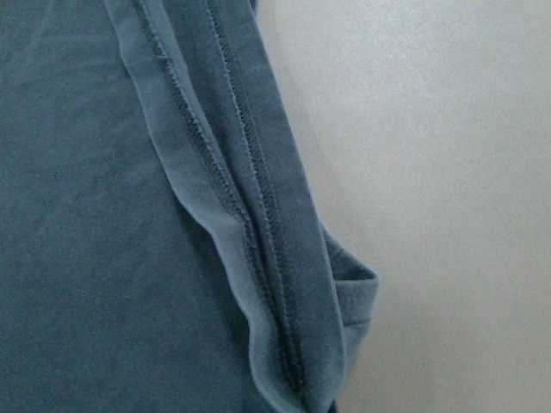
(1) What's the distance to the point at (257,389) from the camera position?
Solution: 15.3 cm.
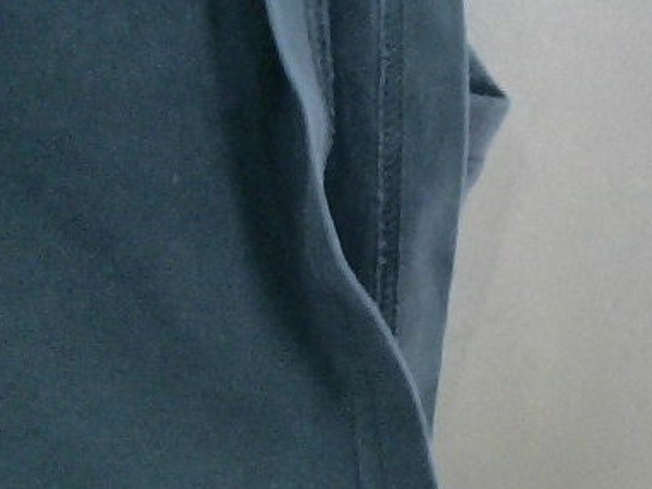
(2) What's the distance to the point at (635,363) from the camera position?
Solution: 22.3 cm.
